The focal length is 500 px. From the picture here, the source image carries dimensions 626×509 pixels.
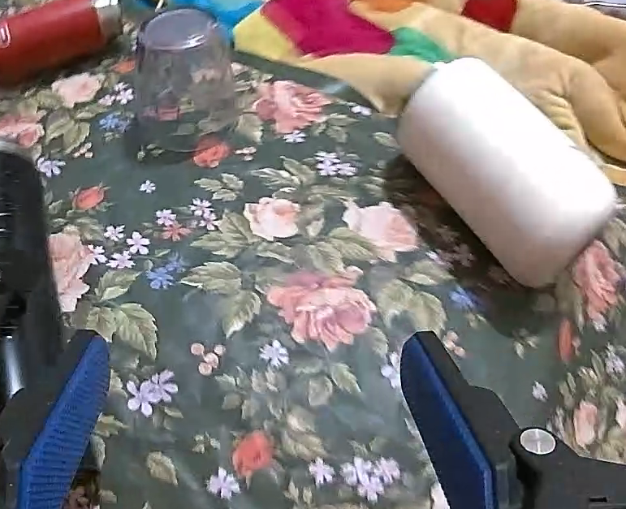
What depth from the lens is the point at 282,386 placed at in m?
0.256

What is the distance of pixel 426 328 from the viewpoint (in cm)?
28.2

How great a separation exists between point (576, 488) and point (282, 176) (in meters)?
0.288

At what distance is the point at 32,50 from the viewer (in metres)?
0.345

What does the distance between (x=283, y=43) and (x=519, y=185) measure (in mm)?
391

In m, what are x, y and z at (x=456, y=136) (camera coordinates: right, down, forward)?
(0.085, -0.067, 0.279)

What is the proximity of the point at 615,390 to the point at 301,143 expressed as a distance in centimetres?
30.9

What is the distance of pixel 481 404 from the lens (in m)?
0.093

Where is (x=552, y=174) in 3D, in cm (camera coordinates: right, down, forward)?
(13.1, -4.1, 24.9)

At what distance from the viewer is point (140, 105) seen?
32.0 cm

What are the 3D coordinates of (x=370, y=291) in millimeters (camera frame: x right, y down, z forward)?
(34, 21, 292)

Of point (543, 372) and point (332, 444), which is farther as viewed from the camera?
point (543, 372)

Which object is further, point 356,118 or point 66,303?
point 356,118

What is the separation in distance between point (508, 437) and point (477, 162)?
21.5cm

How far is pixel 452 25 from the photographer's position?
627 millimetres

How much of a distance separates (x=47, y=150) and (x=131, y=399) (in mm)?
206

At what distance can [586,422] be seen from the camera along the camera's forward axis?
30.7cm

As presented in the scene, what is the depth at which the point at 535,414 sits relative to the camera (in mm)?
259

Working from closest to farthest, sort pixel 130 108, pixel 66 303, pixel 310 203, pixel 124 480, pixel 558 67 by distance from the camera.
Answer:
pixel 124 480 < pixel 66 303 < pixel 310 203 < pixel 130 108 < pixel 558 67

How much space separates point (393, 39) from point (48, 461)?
0.648 meters

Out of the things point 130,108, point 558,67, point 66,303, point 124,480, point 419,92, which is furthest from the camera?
point 558,67

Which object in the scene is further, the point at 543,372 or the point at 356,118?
the point at 356,118

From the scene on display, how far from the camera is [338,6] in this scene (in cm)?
61.1
